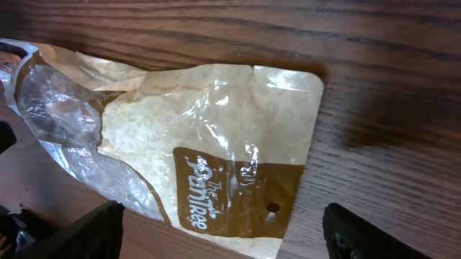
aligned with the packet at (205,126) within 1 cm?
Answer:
No
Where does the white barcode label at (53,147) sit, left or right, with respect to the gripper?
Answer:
left
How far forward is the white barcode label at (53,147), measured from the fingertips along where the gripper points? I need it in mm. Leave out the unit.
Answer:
74
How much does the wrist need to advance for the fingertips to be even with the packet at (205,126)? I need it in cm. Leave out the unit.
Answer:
2.9
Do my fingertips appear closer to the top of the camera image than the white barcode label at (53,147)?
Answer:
No
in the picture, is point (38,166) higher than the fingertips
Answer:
Yes
